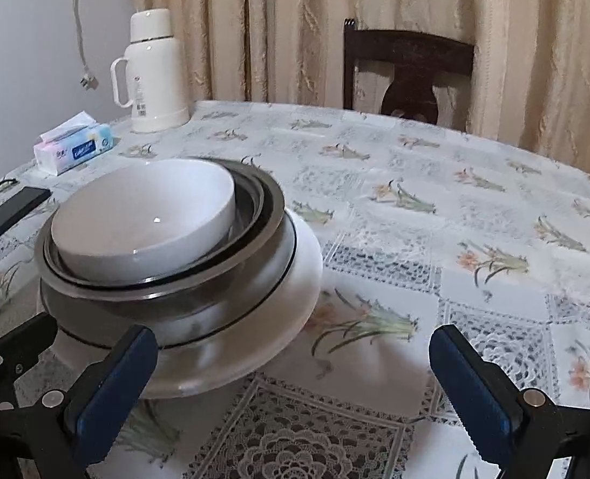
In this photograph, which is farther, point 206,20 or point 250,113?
point 206,20

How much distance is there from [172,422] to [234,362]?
58 mm

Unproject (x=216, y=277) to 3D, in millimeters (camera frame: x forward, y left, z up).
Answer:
(147, 35, -17)

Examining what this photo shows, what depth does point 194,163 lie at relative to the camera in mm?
218

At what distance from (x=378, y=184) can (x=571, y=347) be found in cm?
28.6

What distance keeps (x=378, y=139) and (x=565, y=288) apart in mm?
388

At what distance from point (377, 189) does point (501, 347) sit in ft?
0.78

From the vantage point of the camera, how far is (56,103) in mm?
866

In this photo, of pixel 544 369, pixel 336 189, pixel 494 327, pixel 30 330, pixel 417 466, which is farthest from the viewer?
pixel 336 189

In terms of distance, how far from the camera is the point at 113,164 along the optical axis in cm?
45.2

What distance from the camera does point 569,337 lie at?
0.19m

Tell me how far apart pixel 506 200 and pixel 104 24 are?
133.7 cm

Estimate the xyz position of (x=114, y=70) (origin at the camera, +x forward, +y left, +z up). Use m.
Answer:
(0.495, 0.337, 0.311)

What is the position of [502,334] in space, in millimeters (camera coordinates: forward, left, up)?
(202, -151, -71)

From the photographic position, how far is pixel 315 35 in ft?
2.74

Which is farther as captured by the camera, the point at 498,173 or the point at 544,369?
the point at 498,173

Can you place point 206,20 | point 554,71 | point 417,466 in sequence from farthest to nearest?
point 206,20 → point 554,71 → point 417,466

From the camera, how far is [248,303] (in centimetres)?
16.1

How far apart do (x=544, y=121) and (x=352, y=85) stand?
549 mm

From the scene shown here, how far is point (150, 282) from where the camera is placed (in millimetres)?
139

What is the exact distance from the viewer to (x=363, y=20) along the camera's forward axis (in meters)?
0.78

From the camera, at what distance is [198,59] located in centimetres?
93.5

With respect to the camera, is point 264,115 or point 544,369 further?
point 264,115
